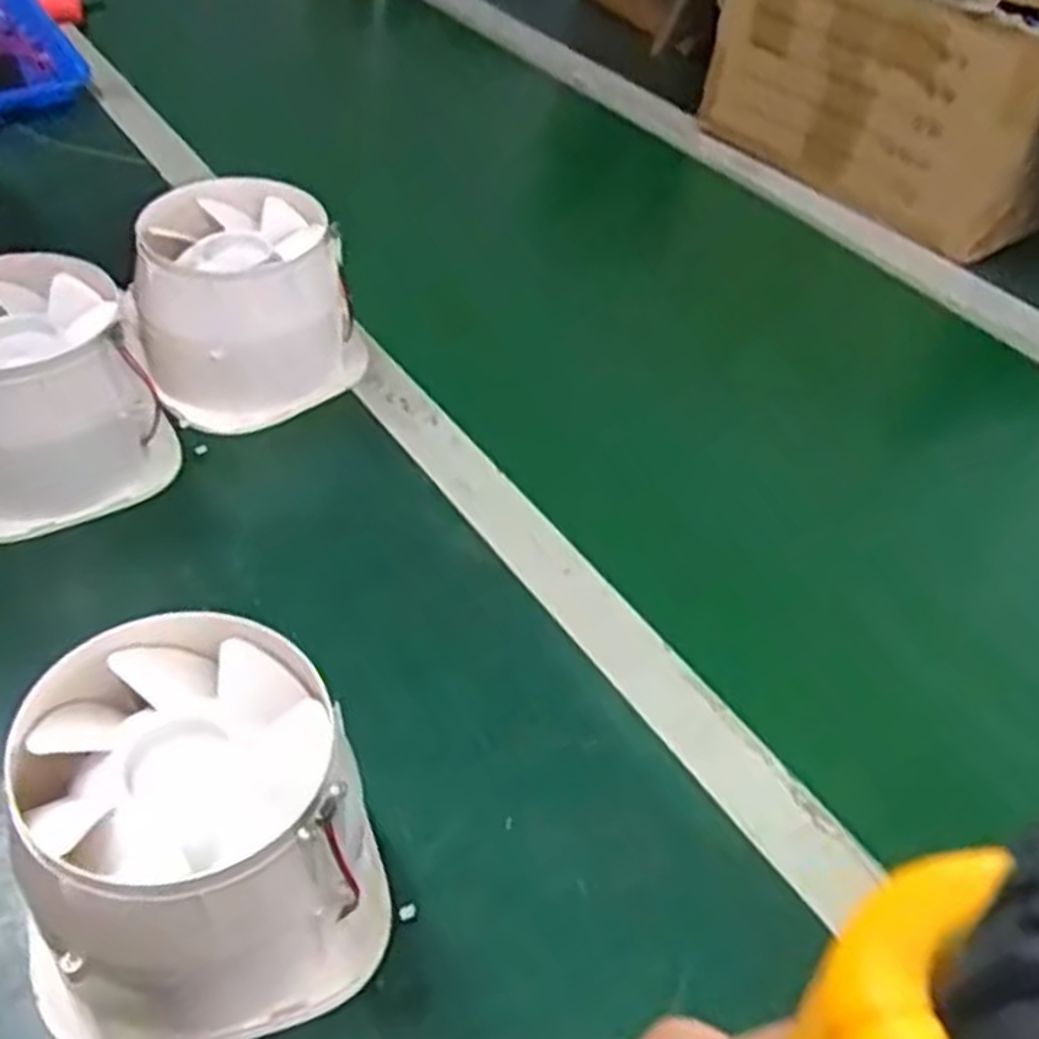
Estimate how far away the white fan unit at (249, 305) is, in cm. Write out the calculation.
Edges: (249, 176), (249, 434)
Real span ~ 16.3 cm
Apparent span = 434 - 176 = 258 px
Focal length ~ 1070 px
Distance from the camera = focal length * real span / apparent span = 1070 * 16.3 / 258 = 67.6 cm
